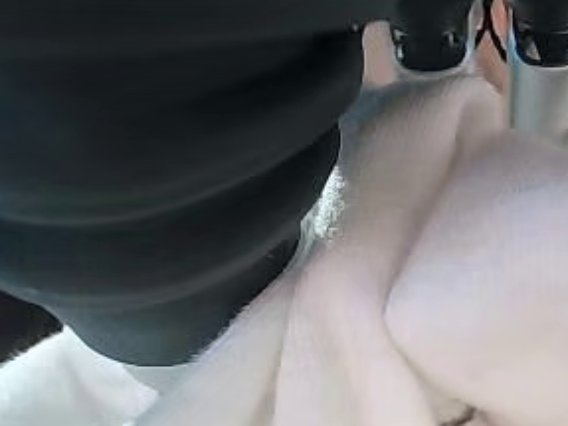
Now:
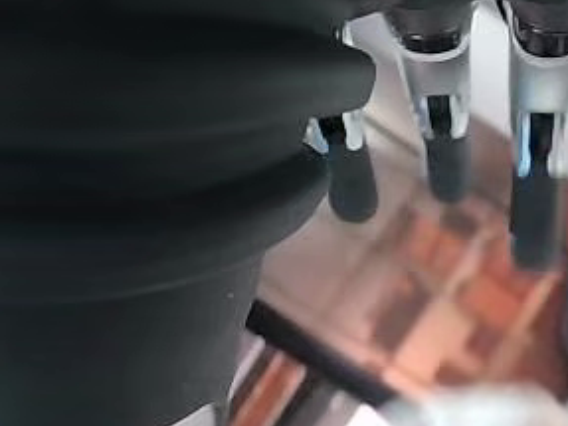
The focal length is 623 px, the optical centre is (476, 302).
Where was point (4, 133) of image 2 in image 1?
on the gripper
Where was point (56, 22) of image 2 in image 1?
on the gripper
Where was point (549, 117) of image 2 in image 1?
moved
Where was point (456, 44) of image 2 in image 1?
on the gripper
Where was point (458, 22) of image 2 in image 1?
on the gripper
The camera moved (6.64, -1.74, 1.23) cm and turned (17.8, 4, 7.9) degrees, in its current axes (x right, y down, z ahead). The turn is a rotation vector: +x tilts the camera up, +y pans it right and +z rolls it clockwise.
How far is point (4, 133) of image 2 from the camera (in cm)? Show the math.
Match in image 1: it moves with the camera, so can't triangulate
Estimated depth: about 5.3 cm
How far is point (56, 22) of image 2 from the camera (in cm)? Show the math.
Match in image 1: it moves with the camera, so can't triangulate
Estimated depth: about 4.9 cm
